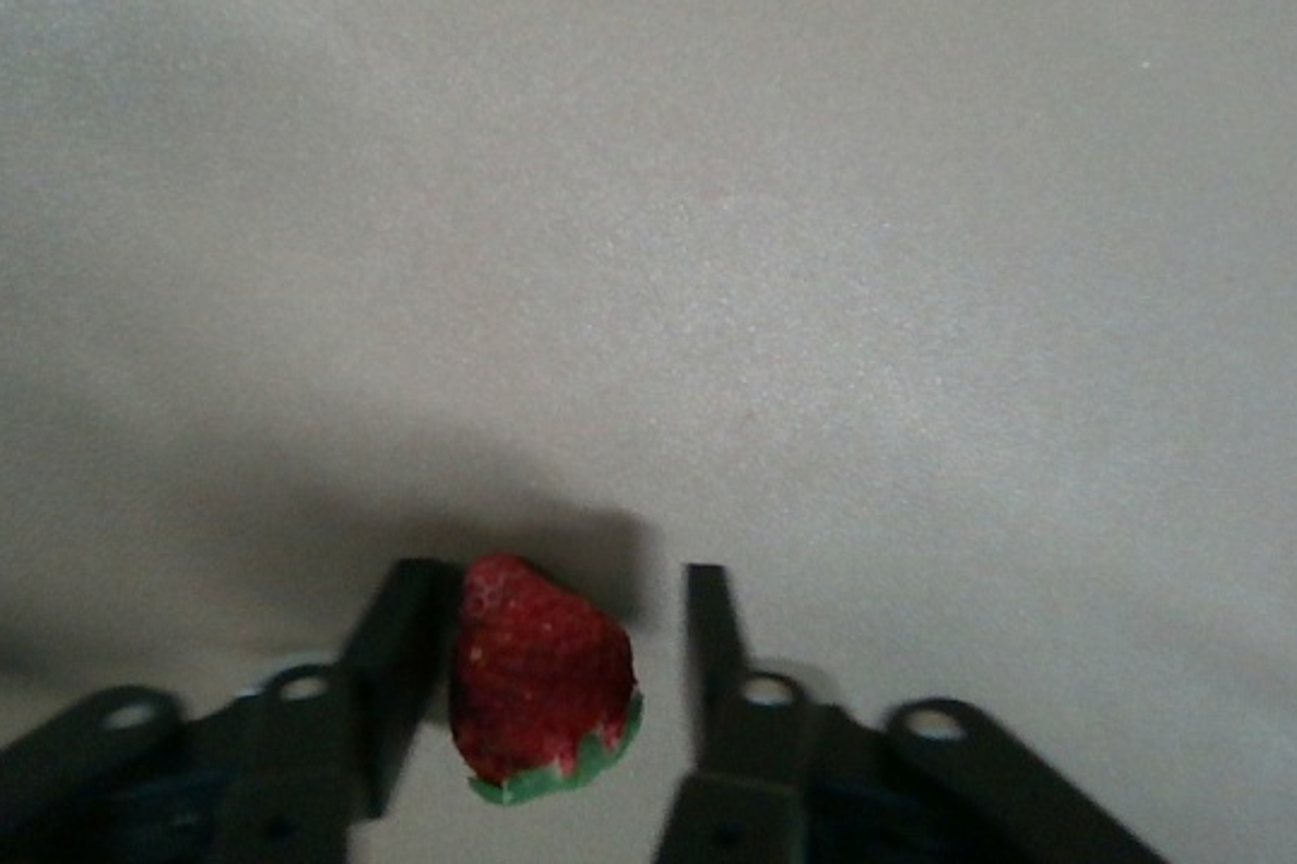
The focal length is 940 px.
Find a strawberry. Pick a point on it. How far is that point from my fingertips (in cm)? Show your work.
Where the fingertips would meet: at (560, 649), depth ≈ 16.4 cm
Strawberry: at (545, 689), depth ≈ 13.9 cm
Ahead = object depth - fingertip depth = 13.9 - 16.4 = -2.5 cm
Right of the fingertips ≈ -0.1 cm
Down from the fingertips ≈ -0.3 cm
Distance = sqrt(ahead^2 + right^2 + down^2) = sqrt((-2.5)^2 + (-0.1)^2 + (-0.3)^2) = 2.5 cm
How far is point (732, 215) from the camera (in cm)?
16.3
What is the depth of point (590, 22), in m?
0.154
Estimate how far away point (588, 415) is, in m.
0.161
